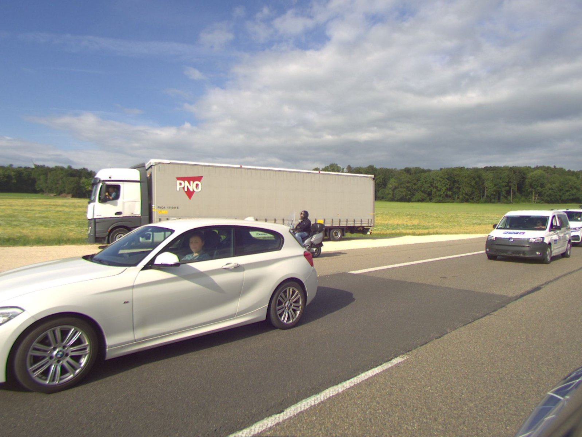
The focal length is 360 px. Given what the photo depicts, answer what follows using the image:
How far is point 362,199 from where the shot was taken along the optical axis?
75.0 feet

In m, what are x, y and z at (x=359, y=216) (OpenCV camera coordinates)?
(4.25, -0.12, 22.75)

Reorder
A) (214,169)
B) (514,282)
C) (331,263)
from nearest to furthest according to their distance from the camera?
(514,282), (331,263), (214,169)

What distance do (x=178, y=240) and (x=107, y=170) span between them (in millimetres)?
14195

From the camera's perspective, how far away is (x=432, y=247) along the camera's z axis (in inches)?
676

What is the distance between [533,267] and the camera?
37.1ft

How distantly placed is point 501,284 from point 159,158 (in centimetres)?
1439

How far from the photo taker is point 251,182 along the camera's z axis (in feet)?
63.0

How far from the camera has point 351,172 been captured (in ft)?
73.7

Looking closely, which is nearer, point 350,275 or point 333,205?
point 350,275

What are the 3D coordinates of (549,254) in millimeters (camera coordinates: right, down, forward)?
(8210, 1098, 12072)

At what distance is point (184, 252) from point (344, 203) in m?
19.0

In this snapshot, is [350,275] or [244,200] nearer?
[350,275]

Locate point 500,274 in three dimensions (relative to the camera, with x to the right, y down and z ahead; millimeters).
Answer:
(5393, 1394, 9708)

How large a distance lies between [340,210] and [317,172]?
269cm

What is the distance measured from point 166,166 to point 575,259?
16.9 m

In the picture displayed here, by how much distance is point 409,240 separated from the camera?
23007 millimetres

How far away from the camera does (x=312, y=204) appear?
2108 centimetres

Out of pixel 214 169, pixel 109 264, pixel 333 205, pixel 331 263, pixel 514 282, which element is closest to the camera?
pixel 109 264

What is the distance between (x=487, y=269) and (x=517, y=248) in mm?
2551

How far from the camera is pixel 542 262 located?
40.8 ft

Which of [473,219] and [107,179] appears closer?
[107,179]

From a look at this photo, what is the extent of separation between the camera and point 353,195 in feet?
74.0
